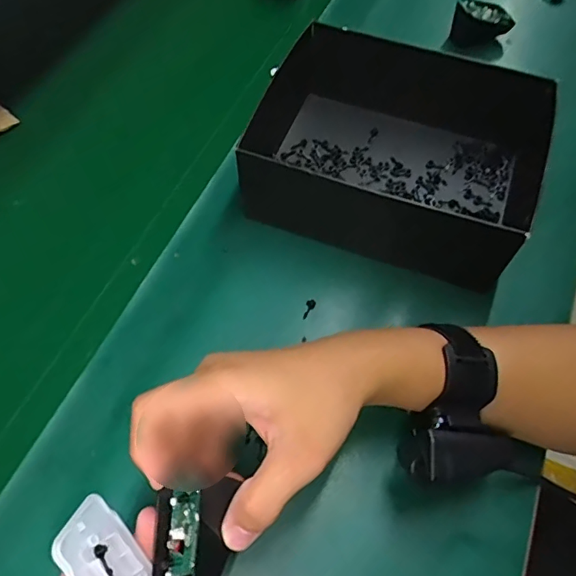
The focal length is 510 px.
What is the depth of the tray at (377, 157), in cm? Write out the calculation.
Endpoints: (250, 120), (540, 193)
True span: about 27.3 cm
Span in the image = sqrt((540 - 250)^2 + (193 - 120)^2) = 299 px
Depth = focal length * true span / span in the image = 510 * 27.3 / 299 = 46.6 cm
